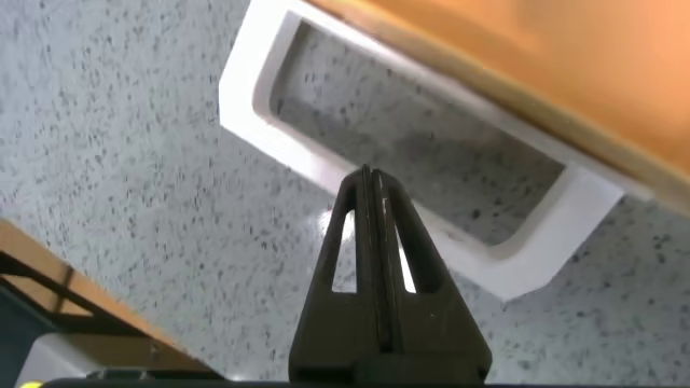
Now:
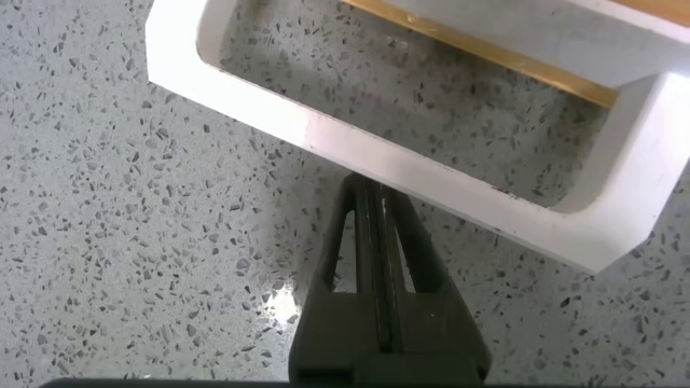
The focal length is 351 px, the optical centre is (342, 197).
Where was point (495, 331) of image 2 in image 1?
out of view
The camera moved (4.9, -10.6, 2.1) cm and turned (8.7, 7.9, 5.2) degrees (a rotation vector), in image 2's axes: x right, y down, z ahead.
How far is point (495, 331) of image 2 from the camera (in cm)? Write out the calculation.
In image 1: out of view, so can't triangulate
Estimated depth ~ 13.2 cm
